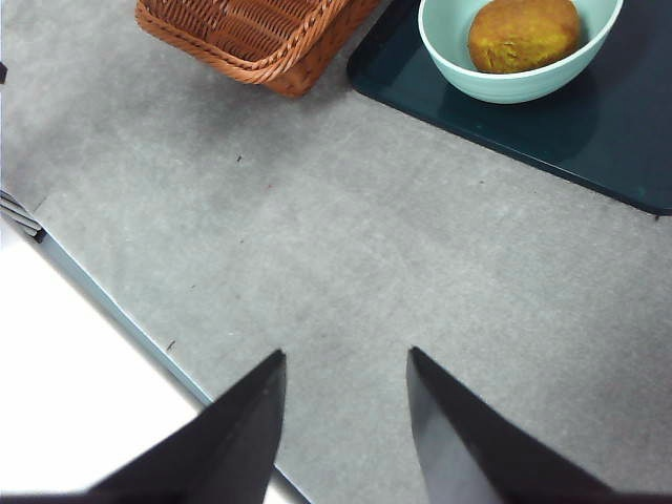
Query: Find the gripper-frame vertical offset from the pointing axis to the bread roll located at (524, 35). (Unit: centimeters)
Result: 9 cm up.
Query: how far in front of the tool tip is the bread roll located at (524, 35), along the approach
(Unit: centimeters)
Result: 22 cm.
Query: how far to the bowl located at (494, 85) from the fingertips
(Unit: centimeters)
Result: 23 cm.
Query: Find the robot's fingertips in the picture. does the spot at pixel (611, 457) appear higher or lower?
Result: Lower.
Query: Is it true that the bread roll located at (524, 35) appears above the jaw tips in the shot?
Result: Yes.
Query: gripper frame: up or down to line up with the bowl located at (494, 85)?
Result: Up.
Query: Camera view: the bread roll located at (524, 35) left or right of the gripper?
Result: Right.
